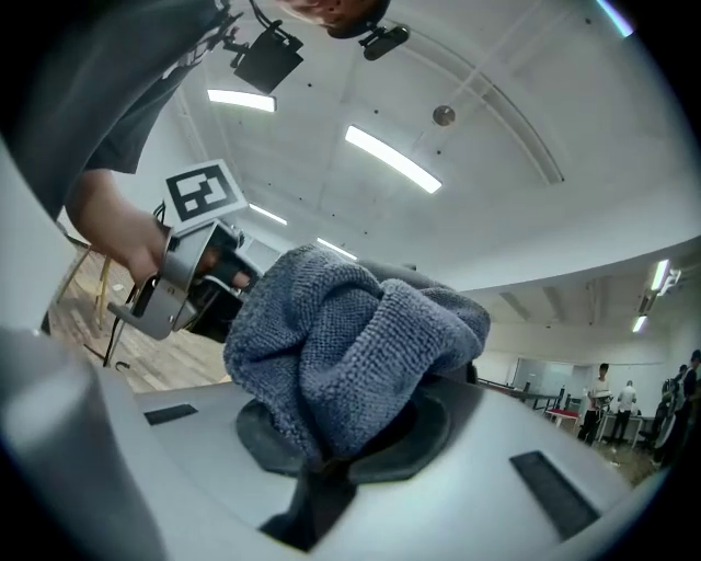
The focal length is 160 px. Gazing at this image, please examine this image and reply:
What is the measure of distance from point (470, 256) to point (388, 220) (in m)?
2.120

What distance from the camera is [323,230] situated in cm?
545.8

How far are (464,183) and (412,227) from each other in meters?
1.623

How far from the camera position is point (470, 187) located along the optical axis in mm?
2108

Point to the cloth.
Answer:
[352,340]

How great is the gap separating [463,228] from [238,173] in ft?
19.882

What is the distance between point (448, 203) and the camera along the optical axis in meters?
2.596

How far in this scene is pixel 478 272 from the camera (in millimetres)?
2072

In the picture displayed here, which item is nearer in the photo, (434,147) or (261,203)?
(434,147)

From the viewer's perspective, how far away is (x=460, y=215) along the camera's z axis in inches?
104.79

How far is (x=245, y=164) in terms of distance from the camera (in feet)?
11.910

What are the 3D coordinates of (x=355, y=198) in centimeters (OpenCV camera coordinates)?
(18.3, -183.9, 365.9)

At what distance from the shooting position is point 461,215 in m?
2.648

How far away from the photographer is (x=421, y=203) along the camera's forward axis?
293.7 cm

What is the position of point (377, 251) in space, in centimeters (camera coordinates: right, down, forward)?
(96.1, -83.9, 527.1)

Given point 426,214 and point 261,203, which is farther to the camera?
point 261,203

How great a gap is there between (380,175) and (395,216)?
3.538 ft
